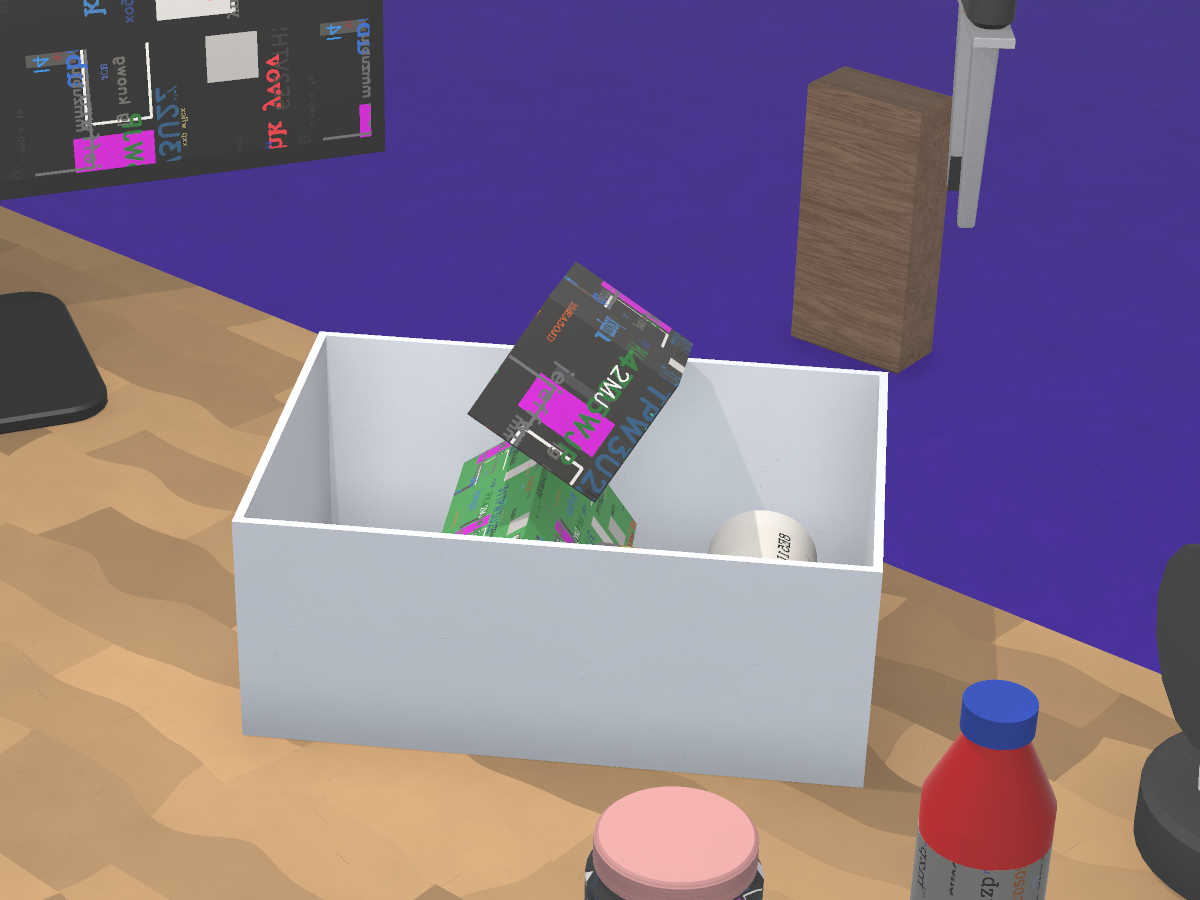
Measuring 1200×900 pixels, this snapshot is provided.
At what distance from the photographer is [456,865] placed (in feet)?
3.846

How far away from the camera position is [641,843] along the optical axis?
103.2 centimetres

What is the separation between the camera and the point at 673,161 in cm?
388.0

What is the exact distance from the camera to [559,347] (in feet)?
3.983

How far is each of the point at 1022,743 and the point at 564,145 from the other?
2.972 meters

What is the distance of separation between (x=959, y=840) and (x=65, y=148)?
0.757 metres

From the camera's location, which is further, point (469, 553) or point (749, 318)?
point (749, 318)

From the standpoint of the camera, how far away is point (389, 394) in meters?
1.381

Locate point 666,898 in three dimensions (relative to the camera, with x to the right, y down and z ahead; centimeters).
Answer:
(2.6, 17.5, 101.3)

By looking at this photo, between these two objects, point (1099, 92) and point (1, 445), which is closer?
point (1, 445)

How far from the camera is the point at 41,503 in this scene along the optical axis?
144.5 centimetres

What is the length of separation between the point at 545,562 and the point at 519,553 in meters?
0.013

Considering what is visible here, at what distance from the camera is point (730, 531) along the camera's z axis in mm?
1331

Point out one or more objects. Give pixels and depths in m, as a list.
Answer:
- box (584, 382): 1.216 m

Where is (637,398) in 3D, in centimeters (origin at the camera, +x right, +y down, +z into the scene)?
(1.8, -2.4, 121.5)

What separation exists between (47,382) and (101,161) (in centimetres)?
13.6

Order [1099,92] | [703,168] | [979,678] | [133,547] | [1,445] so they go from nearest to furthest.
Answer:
[979,678] < [133,547] < [1,445] < [703,168] < [1099,92]

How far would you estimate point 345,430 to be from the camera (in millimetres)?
1395
